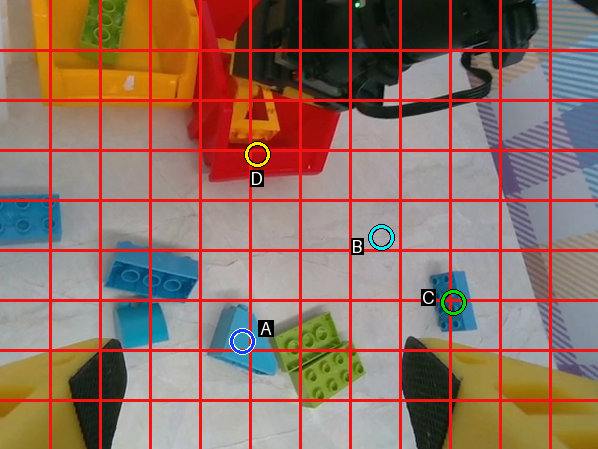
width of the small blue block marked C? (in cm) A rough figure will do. approximately 4 cm
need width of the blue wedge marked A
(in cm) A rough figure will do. approximately 5 cm
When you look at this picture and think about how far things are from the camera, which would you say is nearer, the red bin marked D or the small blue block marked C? the red bin
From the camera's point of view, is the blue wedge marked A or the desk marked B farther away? the desk
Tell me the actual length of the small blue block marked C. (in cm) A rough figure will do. approximately 6 cm
